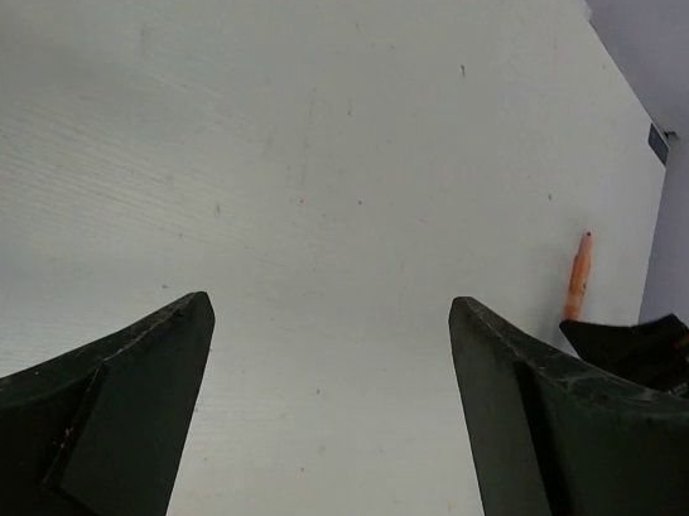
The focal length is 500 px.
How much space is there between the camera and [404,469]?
429 millimetres

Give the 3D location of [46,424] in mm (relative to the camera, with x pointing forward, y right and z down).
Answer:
(71, -43, 24)

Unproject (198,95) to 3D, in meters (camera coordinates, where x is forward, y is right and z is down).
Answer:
(0.269, -0.080, -0.089)

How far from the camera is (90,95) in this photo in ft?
0.766

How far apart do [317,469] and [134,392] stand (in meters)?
0.291

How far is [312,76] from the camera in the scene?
318mm

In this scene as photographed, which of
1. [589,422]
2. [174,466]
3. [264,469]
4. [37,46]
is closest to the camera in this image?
[589,422]

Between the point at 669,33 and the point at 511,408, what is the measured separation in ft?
2.324

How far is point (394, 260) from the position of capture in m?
0.391

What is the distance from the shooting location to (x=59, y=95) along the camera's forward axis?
0.738 ft

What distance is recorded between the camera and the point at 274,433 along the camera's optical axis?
330 mm

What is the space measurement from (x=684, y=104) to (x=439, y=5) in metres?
0.572

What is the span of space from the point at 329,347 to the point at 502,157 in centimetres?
26.3

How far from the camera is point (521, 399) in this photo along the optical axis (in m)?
0.088

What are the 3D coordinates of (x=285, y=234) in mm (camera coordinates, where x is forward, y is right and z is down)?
(318, -37, -15)

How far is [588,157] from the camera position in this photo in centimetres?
61.0

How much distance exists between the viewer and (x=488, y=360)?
109 millimetres

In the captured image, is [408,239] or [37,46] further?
[408,239]

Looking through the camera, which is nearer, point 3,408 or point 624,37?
point 3,408

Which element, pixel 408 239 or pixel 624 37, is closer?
pixel 408 239

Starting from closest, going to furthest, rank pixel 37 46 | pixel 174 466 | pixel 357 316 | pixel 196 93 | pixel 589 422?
pixel 589 422 → pixel 174 466 → pixel 37 46 → pixel 196 93 → pixel 357 316

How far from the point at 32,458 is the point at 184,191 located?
0.711 feet
